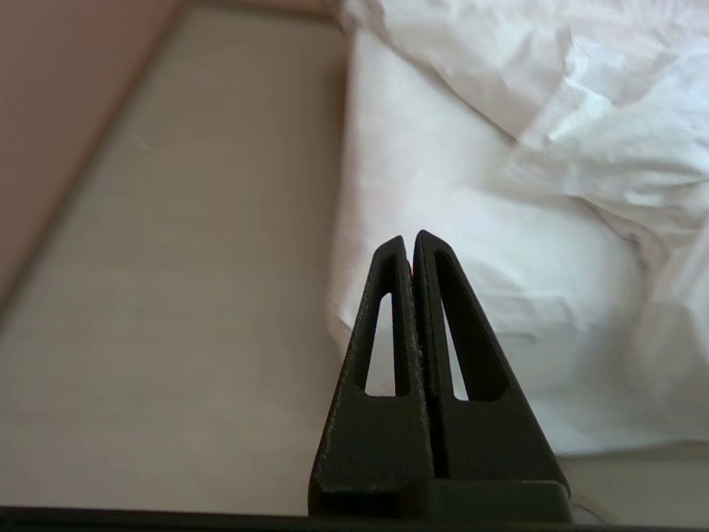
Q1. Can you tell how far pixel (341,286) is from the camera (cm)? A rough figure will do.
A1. Around 60 centimetres.

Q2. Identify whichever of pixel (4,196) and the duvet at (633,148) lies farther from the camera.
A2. Looks like pixel (4,196).

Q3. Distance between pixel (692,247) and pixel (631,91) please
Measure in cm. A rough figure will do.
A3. Close to 21 centimetres.

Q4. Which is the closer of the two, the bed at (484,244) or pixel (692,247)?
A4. That's pixel (692,247).

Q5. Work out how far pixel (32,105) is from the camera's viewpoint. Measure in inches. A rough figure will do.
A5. Looks like 42 inches.

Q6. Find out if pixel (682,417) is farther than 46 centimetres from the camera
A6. yep

